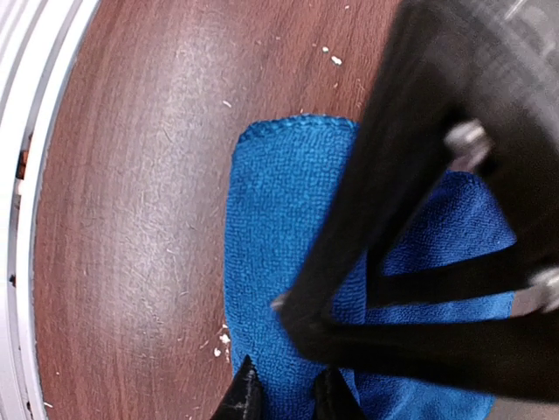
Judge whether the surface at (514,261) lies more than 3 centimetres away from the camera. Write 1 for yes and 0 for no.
1

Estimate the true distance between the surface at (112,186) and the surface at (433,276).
The 3D distance between the surface at (112,186) and the surface at (433,276) comes to 12.6 centimetres.

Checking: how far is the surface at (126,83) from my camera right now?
The photo places the surface at (126,83) at a depth of 11.0 centimetres.

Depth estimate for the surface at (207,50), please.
In camera coordinates, the surface at (207,50) has a depth of 11.2 centimetres.

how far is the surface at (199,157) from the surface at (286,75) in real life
The distance of the surface at (286,75) from the surface at (199,157) is about 4.9 centimetres.

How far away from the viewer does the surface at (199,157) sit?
The distance from the camera to the surface at (199,157) comes out to 11.4 centimetres.

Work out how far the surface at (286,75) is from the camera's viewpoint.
Measured from the camera, the surface at (286,75) is 11.5 centimetres away.

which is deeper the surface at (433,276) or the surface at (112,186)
Checking the surface at (433,276) against the surface at (112,186), the farther from the camera turns out to be the surface at (112,186).

